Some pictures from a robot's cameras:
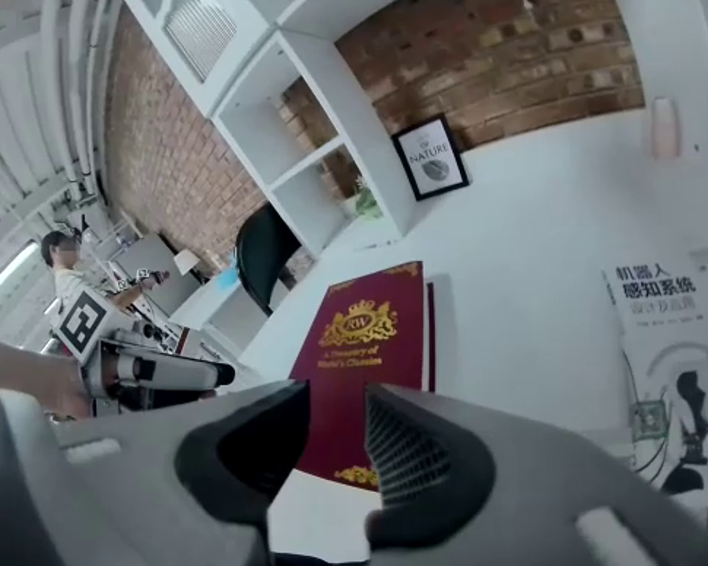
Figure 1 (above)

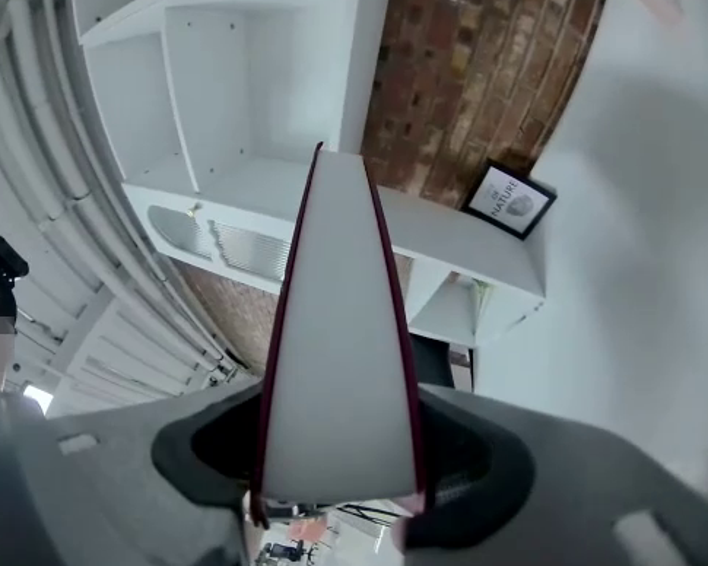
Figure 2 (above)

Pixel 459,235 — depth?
about 0.48 metres
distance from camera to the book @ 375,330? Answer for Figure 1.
about 0.25 metres
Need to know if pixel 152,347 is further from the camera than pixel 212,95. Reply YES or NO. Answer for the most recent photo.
YES
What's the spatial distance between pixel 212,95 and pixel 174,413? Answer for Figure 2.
about 0.57 metres
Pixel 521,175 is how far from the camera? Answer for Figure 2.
about 0.44 metres
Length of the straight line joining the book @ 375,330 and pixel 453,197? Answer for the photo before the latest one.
about 0.44 metres
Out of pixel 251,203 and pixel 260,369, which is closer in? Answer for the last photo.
pixel 251,203
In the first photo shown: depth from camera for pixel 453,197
about 0.52 metres
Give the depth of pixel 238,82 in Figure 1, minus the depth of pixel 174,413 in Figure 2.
0.27 metres
